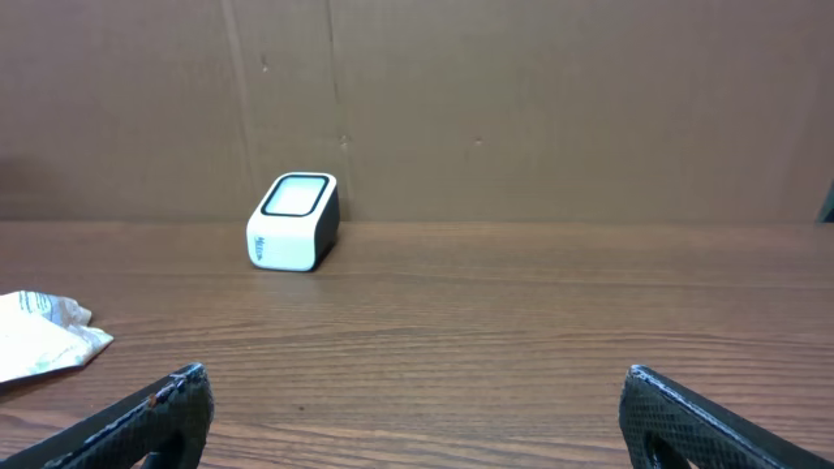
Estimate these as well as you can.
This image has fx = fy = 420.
camera range to the scanner located at (293, 223): 0.504 m
the wrapper located at (38, 331) z distance from camera: 0.364 m
estimated width of the scanner located at (293, 223): 0.115 m
